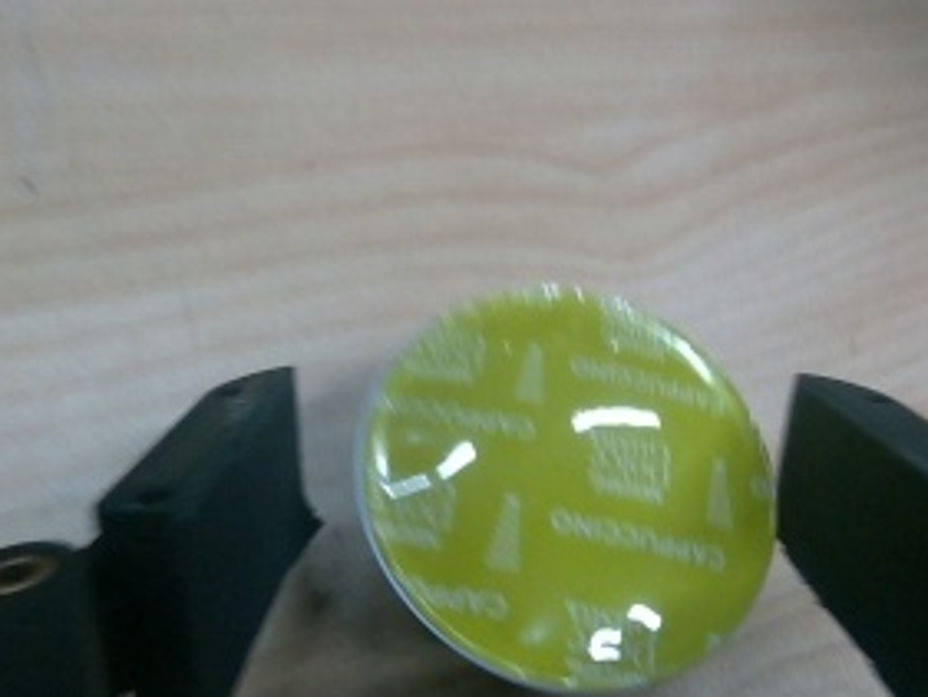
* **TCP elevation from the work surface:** 16 millimeters
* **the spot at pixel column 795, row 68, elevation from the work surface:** 0 millimeters
